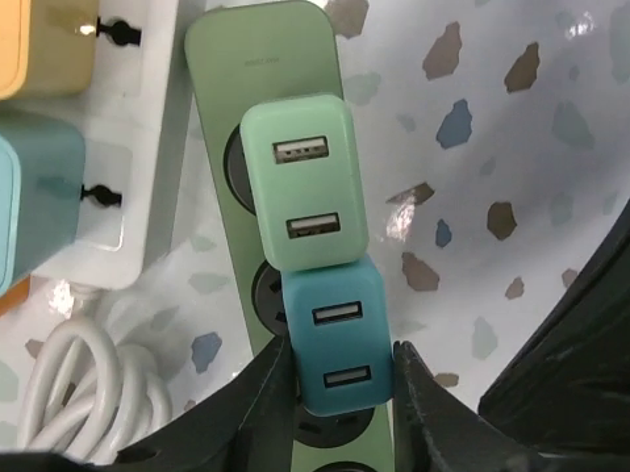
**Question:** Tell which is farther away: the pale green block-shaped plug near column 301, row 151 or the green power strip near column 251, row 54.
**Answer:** The green power strip

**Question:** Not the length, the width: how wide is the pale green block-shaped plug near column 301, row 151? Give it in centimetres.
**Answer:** Roughly 2.5 centimetres

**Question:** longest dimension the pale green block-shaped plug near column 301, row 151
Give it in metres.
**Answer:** Roughly 0.040 metres

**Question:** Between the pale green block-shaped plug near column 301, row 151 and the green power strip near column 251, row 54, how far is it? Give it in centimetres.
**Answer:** Roughly 5.1 centimetres

